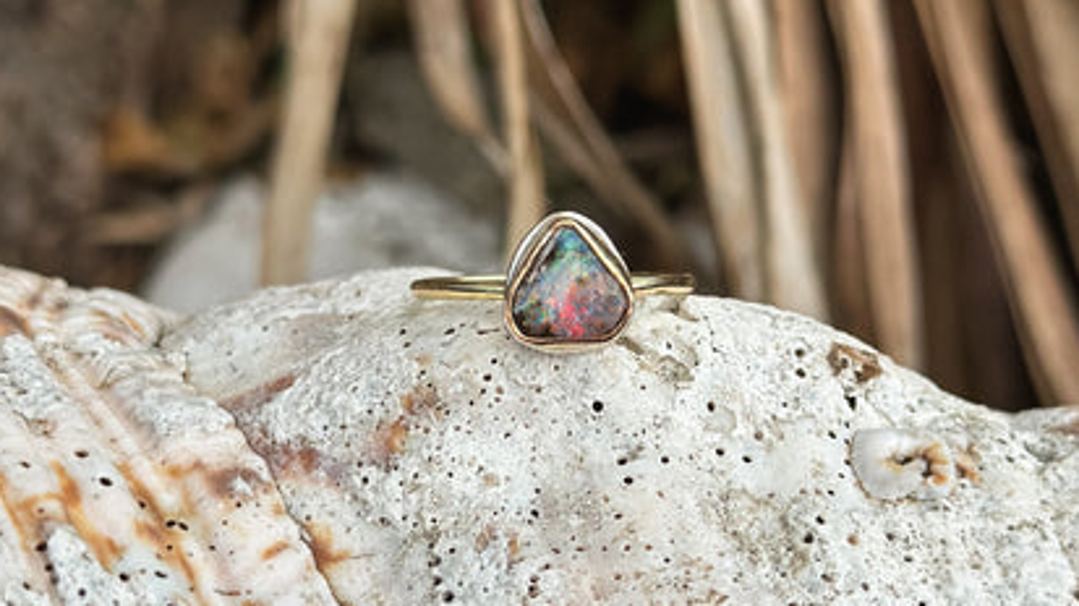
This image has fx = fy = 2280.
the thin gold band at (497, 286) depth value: 6.3 inches
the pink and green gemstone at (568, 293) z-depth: 6.2 inches
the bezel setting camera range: 6.2 inches
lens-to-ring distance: 6.2 inches
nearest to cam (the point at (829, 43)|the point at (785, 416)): The point at (785, 416)
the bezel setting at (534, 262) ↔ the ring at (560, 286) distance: 0.1 inches
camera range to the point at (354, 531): 6.1 inches
